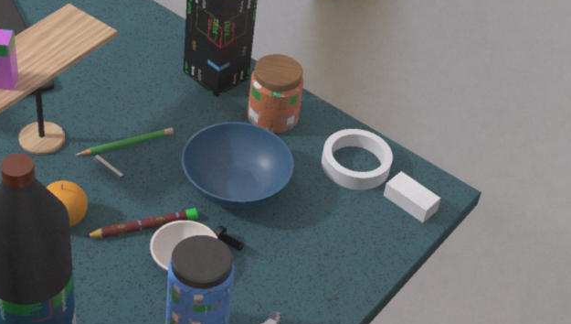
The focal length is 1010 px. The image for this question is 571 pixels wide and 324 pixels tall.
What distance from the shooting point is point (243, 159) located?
1.406m

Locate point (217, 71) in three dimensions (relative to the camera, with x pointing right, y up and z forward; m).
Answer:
(-0.098, 0.131, 1.470)

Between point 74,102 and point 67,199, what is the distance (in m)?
0.245

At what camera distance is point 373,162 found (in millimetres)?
1442

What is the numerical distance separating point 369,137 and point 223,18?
10.50 inches

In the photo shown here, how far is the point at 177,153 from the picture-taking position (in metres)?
1.412

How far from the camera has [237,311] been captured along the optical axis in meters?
1.231

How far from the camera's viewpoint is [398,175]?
139.2cm

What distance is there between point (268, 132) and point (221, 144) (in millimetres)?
68

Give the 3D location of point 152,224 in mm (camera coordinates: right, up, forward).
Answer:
(-172, -81, 1301)

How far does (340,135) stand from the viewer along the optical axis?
143.8 centimetres

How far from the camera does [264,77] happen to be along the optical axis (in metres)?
1.402

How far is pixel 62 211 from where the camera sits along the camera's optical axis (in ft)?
3.259

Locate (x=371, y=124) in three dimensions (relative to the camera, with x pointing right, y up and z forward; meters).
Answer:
(0.210, 0.093, 2.468)

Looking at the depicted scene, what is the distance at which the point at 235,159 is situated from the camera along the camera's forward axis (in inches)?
55.33
